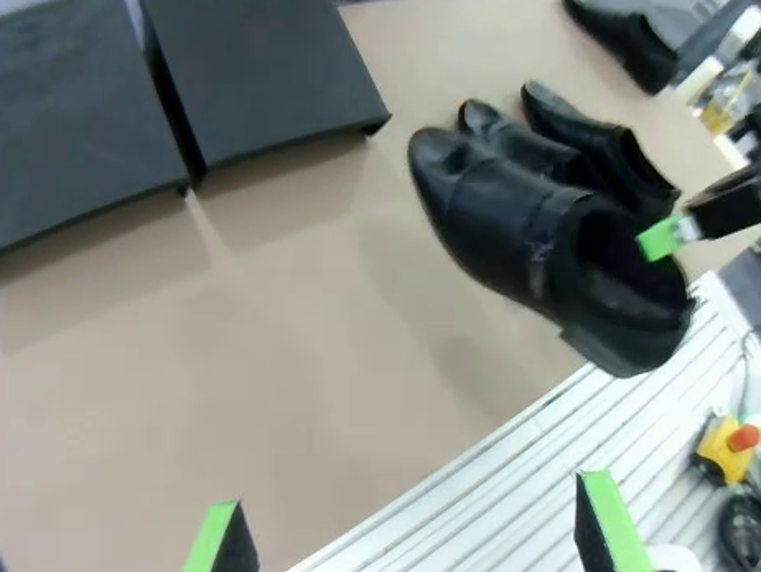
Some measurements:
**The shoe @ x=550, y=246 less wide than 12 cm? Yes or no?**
yes

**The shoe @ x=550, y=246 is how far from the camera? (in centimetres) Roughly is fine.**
38

